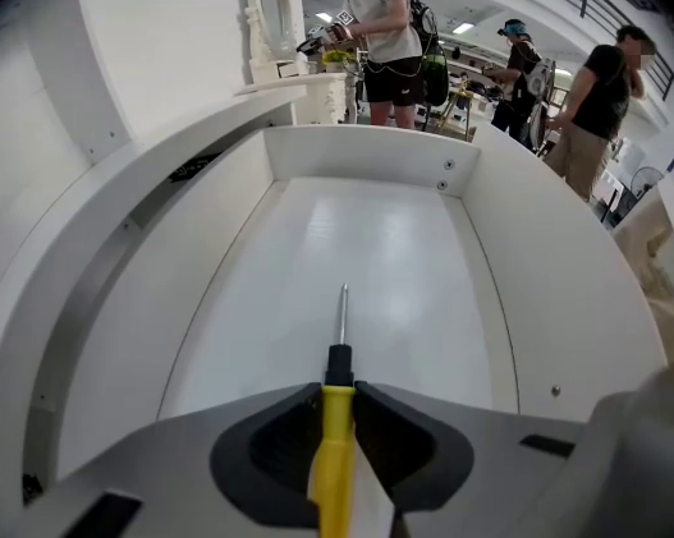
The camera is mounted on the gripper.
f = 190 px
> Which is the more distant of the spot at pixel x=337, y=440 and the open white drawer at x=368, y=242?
The open white drawer at x=368, y=242.
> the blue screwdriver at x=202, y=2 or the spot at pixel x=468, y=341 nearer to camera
Blue screwdriver not found.
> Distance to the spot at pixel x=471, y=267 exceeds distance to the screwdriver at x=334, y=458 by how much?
0.092 meters.
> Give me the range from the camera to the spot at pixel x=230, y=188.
0.181 meters.
